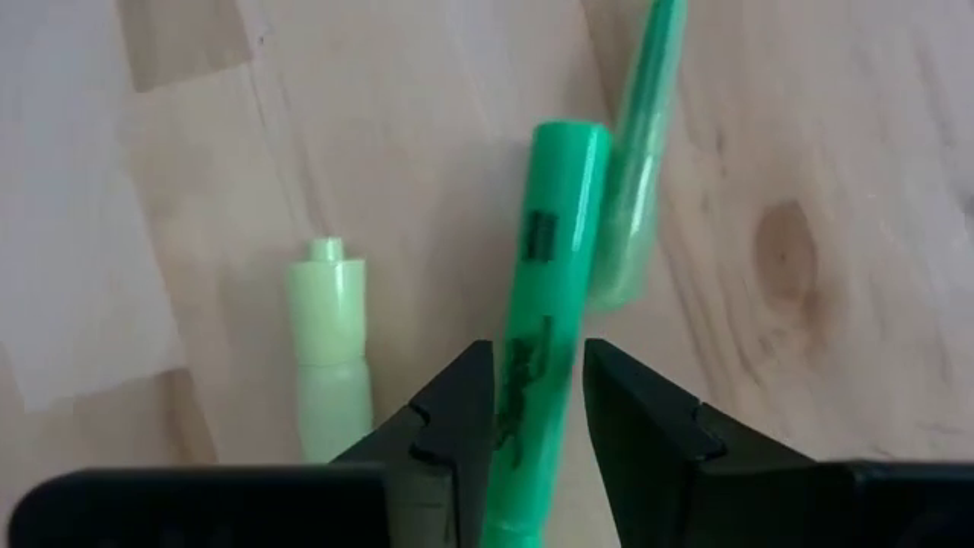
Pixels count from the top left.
(1) From the camera's view, is it untrue that the pale green highlighter at (327,343) is not to the left of the bright green highlighter at (548,259)?
Solution: yes
(2) If the picture were mirrored vertically, on which side of the pale green highlighter at (327,343) would the bright green highlighter at (548,259) show up, right or left?
Solution: right
(3) With scissors working up from the picture's bottom, which of the bright green highlighter at (548,259) or the pale green highlighter at (327,343) do they reach first?
Solution: the pale green highlighter
